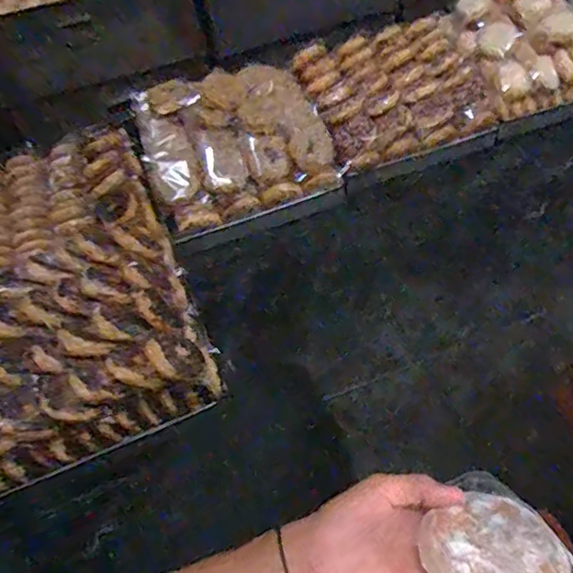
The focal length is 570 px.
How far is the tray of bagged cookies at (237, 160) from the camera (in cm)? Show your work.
Endpoints: (147, 174), (321, 117)
Actual span ≈ 41.4 cm
Span in pixels = √((321 − 147)² + (174 − 117)²) = 183 px
Distance from the camera = focal length × actual span / span in pixels = 570 × 41.4 / 183 = 129.0 cm
